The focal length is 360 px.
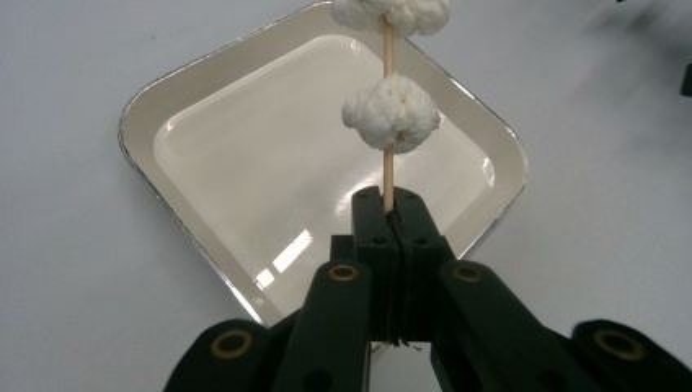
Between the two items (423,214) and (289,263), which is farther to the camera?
(289,263)

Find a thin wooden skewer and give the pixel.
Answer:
(389, 167)

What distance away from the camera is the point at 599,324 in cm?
6.0

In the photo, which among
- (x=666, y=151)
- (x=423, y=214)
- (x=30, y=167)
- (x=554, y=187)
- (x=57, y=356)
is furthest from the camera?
(x=666, y=151)

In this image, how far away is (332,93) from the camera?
194 millimetres

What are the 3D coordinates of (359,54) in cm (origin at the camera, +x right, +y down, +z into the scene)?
(0.8, -8.3, 20.9)

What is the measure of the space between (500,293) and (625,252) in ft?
0.543

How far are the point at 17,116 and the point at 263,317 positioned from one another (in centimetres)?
15.0

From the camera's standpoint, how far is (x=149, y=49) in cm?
19.0

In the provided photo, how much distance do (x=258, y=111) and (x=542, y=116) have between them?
0.549ft

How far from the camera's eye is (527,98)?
0.218 meters

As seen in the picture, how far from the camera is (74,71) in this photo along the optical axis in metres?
0.177

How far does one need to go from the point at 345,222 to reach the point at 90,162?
11.9cm

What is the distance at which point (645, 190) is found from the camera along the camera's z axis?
7.93 inches

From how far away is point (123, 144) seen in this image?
144mm

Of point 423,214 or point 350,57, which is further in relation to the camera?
point 350,57

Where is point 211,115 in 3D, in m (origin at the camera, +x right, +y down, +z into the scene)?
(-0.067, -0.041, 0.177)

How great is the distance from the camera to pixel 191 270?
0.147 m
